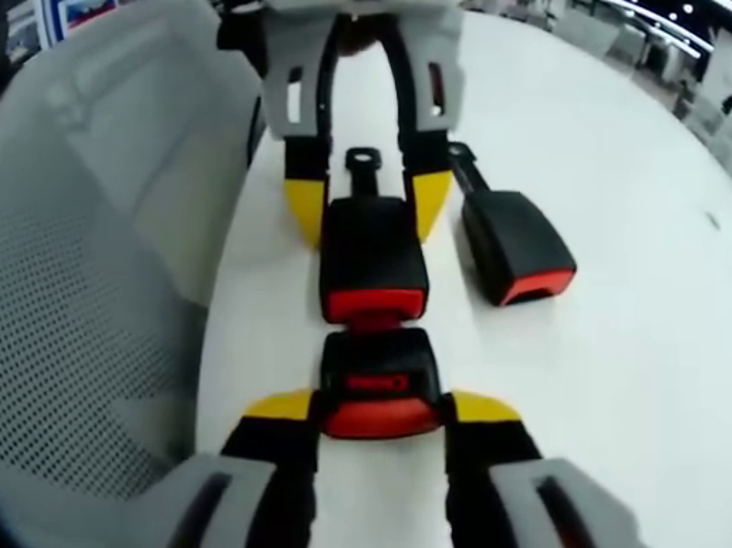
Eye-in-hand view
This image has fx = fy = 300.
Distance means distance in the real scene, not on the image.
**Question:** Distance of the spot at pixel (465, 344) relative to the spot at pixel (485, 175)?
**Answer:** approximately 14.6 cm

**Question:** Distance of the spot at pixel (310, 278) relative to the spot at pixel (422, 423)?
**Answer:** approximately 10.0 cm

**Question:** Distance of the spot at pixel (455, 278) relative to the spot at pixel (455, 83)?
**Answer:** approximately 10.9 cm

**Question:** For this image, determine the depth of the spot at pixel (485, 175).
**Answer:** approximately 22.3 cm

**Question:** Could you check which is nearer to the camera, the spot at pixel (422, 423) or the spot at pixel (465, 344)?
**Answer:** the spot at pixel (422, 423)

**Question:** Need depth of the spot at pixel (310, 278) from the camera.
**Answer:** approximately 17.1 cm

